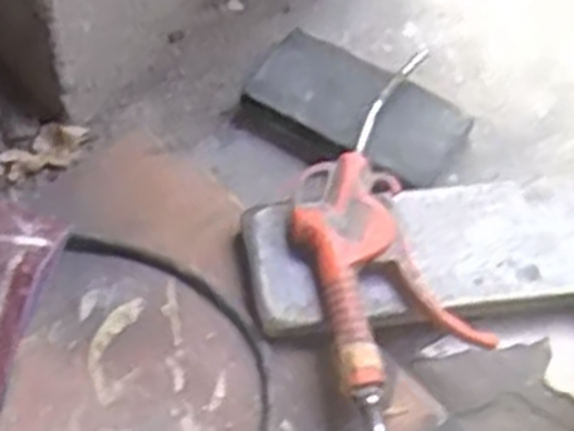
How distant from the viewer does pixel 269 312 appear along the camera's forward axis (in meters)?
0.582

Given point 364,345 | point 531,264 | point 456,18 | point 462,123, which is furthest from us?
point 456,18

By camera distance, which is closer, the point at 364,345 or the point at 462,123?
the point at 364,345

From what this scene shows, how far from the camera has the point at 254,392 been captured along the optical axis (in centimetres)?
57.0

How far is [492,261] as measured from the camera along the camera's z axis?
1.971ft

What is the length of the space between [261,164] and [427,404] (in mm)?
176

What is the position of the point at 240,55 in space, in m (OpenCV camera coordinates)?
(-0.031, -0.106, 0.686)

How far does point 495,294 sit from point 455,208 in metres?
0.059

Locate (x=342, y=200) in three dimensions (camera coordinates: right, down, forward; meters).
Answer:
(0.031, -0.008, 0.592)

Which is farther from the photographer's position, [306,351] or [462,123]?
[462,123]

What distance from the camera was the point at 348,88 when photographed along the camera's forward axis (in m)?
0.651

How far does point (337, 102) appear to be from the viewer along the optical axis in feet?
2.134

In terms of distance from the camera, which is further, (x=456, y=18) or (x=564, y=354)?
(x=456, y=18)

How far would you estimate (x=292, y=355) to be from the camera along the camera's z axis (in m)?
0.577

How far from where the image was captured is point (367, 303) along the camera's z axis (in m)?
0.580

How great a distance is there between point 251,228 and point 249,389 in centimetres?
9.4

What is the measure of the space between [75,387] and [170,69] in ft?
0.719

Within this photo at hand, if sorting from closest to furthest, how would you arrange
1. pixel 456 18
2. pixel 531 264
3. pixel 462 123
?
1. pixel 531 264
2. pixel 462 123
3. pixel 456 18

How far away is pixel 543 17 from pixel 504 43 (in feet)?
0.139

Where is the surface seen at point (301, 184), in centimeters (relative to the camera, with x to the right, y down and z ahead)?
(0.9, -1.8, 60.8)

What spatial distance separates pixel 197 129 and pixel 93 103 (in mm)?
68

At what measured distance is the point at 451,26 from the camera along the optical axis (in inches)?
28.95

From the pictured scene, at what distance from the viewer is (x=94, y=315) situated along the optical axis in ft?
1.932
